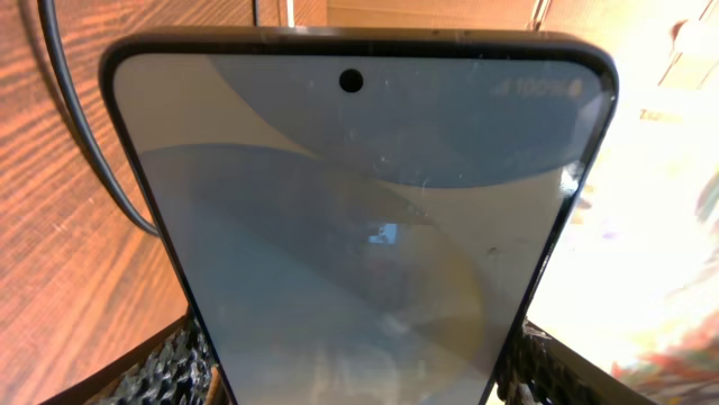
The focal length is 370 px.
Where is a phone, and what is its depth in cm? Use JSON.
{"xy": [361, 159], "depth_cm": 6.1}
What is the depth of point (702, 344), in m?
1.55
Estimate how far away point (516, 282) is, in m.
0.07
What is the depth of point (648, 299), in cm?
137.4
